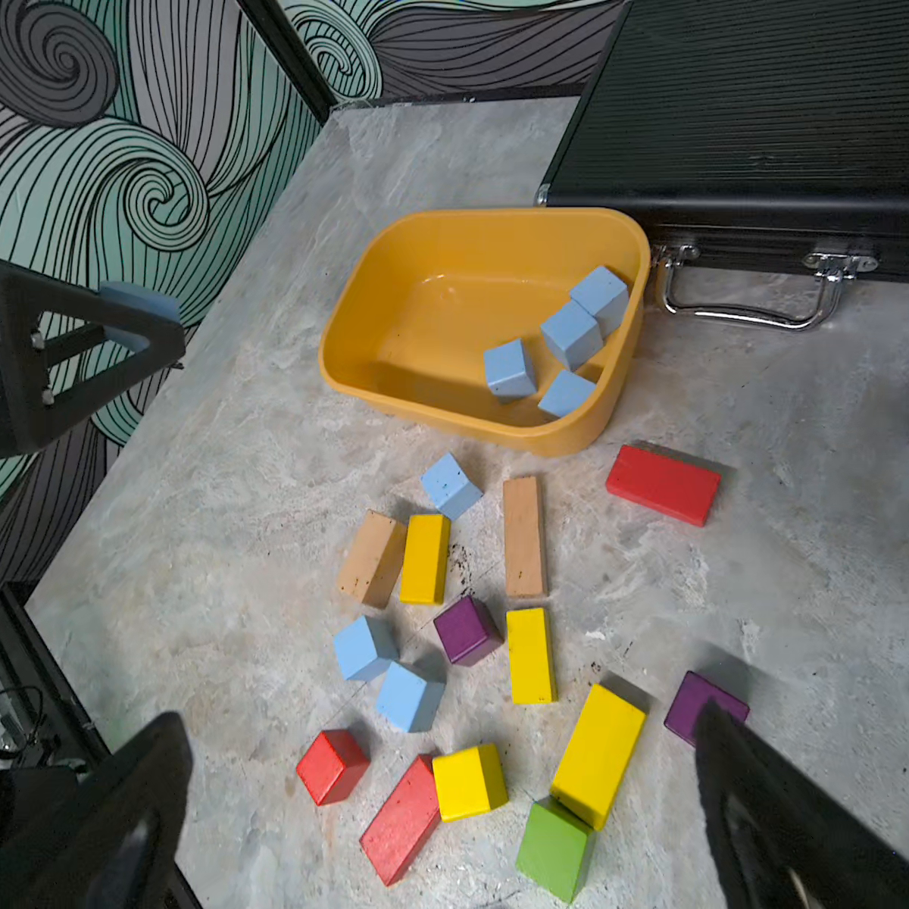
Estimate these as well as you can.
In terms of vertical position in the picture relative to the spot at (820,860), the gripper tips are further up.
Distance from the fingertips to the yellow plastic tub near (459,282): 0.42 metres.
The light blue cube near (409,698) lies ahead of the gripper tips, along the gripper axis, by 0.16 metres.
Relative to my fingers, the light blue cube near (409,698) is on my left.
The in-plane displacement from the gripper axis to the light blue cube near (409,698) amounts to 0.01 metres to the left and 0.18 metres down.
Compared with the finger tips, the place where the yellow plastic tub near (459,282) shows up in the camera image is higher.
